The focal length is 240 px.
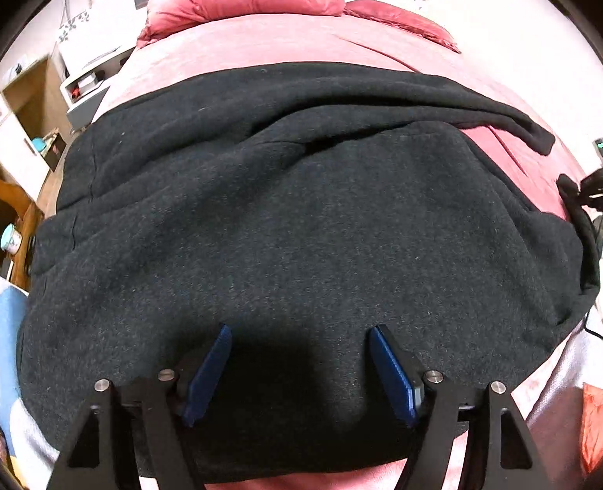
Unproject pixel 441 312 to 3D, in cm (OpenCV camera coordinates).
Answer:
(8.7, 4.0, 12.5)

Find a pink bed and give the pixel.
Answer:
(262,42)

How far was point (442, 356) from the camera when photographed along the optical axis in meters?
0.11

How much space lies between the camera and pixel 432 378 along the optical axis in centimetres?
6.9

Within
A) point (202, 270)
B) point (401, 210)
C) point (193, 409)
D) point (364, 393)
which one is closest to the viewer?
point (193, 409)

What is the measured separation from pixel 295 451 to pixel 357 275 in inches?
4.02

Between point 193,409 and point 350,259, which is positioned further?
point 350,259

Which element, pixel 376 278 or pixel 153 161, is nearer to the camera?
pixel 376 278

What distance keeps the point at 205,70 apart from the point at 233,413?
1.357 ft

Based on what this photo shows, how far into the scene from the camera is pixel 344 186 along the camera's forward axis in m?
0.15

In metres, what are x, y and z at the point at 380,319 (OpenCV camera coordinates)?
(0.044, 0.041, 0.122)

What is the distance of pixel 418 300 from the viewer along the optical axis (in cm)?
12.7

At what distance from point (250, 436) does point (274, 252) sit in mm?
101

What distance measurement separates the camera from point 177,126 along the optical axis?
0.15 meters

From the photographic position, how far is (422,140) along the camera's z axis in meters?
0.18

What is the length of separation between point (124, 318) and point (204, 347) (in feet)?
0.21

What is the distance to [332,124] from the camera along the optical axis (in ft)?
0.54

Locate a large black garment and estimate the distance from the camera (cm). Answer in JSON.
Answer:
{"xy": [301, 208], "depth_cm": 14.5}

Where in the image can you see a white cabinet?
(13, 146)

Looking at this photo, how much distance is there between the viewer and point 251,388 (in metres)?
0.10
